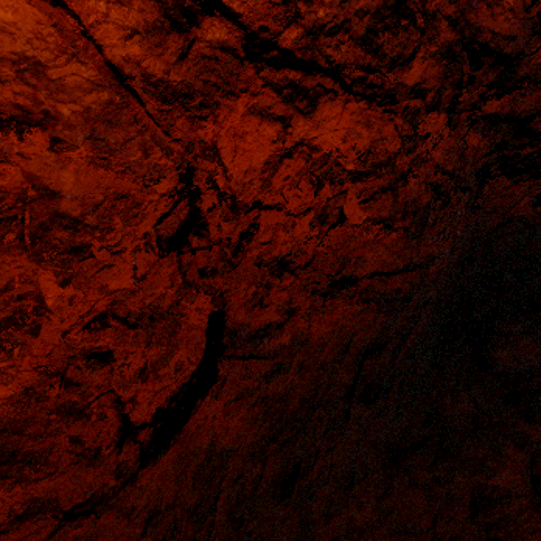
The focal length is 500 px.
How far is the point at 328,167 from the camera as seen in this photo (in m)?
1.62

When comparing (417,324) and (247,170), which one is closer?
(247,170)

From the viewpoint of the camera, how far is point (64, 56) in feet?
3.48

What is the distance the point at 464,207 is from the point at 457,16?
0.86 meters

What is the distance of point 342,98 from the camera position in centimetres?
154

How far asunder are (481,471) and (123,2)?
2061mm

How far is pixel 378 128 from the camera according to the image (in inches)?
65.3

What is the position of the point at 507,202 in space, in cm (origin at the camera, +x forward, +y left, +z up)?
(235, -118, 34)

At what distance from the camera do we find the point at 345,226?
173 centimetres

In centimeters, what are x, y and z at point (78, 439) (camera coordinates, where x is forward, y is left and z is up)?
(124, 43, -37)

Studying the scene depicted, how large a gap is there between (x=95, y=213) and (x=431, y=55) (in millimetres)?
1251

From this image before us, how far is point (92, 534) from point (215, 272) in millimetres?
662

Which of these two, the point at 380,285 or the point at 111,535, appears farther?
the point at 380,285

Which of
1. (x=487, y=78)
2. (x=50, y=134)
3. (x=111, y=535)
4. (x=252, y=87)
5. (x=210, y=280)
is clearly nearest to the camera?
(x=50, y=134)

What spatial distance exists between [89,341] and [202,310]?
0.32m

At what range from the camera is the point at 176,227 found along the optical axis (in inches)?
53.4

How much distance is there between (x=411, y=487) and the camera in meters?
2.04

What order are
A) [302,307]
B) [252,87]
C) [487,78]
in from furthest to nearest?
[487,78]
[302,307]
[252,87]

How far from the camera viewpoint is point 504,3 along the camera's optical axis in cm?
162

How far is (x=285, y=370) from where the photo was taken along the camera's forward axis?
1.74 metres

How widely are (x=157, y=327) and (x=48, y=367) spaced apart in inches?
10.4

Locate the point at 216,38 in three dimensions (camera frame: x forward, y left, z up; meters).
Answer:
(1.26, 0.14, 0.62)

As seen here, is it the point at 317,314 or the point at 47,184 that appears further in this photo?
the point at 317,314
